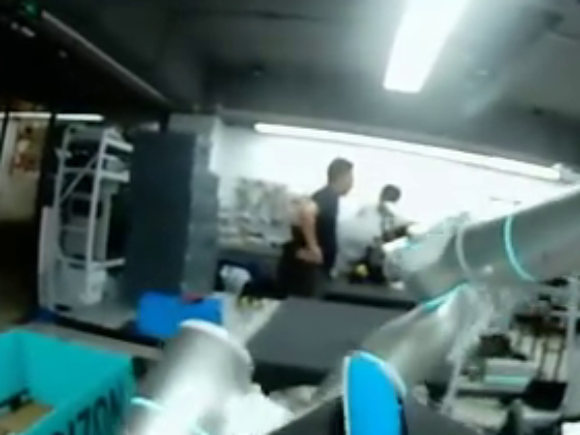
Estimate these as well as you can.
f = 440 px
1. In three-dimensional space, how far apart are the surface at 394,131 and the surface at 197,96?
approx 296.4 centimeters
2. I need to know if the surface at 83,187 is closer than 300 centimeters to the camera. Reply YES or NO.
NO
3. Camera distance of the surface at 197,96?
636.8 centimeters from the camera.
